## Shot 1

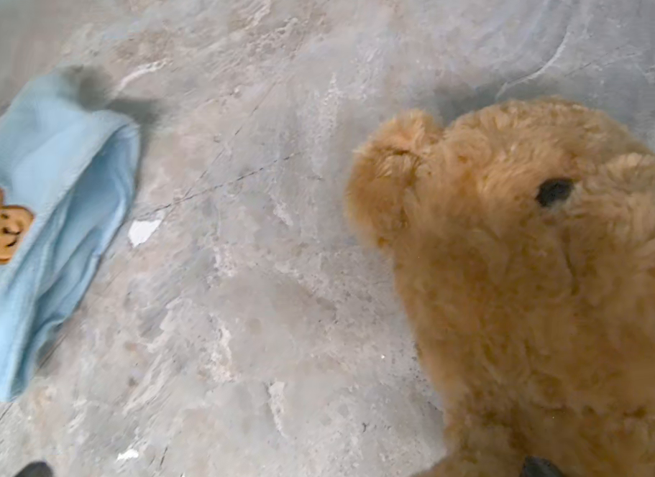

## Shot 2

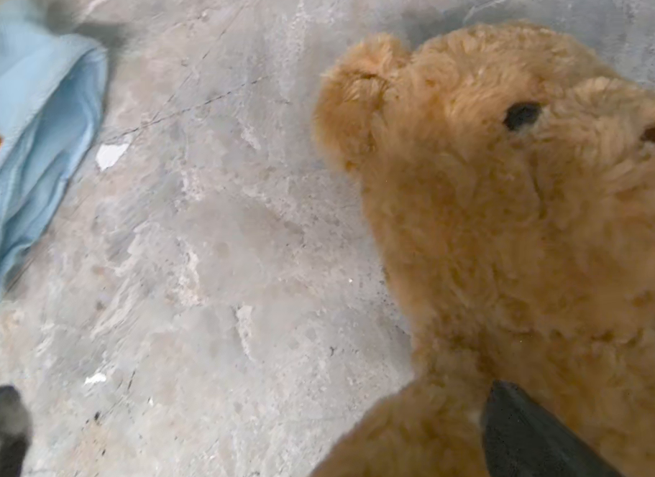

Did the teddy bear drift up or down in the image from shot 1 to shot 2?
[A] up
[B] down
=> [A] up
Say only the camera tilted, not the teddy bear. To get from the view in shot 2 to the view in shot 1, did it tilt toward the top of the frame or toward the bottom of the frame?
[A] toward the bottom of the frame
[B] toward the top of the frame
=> [B] toward the top of the frame
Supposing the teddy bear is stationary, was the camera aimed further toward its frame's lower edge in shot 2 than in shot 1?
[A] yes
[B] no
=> [A] yes
